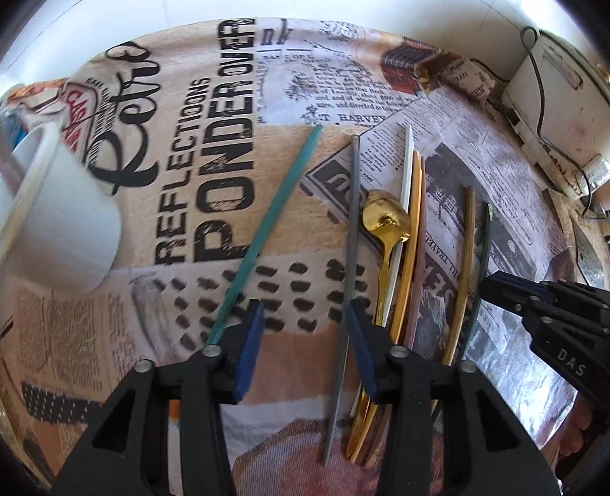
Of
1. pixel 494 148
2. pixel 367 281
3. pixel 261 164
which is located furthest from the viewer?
pixel 494 148

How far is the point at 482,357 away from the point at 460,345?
2.9 centimetres

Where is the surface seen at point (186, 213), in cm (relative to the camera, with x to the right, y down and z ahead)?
(-7.9, -2.3, 14.4)

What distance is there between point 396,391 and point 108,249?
0.18 m

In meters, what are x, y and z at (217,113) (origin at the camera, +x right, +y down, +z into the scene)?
(-0.078, -0.119, 0.178)

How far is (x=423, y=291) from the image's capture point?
0.465 feet

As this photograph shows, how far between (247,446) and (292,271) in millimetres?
112

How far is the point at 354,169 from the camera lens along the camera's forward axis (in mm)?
161

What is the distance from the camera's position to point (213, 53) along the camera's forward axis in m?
0.20

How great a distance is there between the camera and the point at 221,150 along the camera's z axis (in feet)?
0.54

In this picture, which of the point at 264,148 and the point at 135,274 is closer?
the point at 135,274

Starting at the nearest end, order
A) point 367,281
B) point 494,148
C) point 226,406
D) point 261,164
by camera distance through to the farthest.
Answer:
point 226,406
point 367,281
point 261,164
point 494,148

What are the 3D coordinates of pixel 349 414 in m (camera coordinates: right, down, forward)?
(0.026, 0.097, 0.113)

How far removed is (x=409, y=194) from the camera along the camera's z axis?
6.39 inches

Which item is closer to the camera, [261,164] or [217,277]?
[217,277]

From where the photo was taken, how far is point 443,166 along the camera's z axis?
0.18m

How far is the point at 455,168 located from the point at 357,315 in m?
0.18

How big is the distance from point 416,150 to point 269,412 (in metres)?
0.22

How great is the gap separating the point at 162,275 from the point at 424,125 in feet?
0.87

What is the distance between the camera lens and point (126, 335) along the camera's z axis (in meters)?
0.11

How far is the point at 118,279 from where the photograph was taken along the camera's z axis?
4.87 inches

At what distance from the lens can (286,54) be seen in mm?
225

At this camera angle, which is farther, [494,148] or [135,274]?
[494,148]
